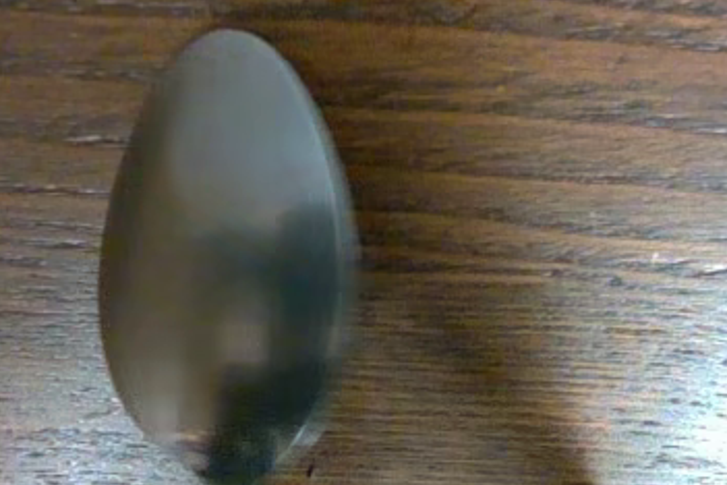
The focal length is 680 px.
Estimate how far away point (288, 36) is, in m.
0.066
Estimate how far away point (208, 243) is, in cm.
7.0
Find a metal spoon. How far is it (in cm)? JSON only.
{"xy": [226, 258], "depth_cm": 7.0}
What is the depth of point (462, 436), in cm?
8.9
